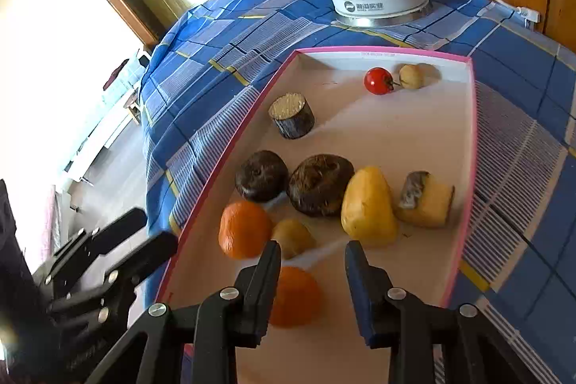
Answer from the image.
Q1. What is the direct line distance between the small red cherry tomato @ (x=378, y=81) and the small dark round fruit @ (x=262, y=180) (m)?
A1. 0.128

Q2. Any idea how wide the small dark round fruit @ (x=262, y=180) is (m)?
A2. 0.042

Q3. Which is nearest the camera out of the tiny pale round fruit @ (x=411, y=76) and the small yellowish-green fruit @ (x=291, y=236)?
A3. small yellowish-green fruit

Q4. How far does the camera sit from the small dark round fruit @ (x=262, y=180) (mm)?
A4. 175

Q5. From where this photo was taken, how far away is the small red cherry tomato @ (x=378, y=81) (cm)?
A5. 19.2

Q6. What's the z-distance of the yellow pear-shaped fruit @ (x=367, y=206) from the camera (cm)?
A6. 13.1

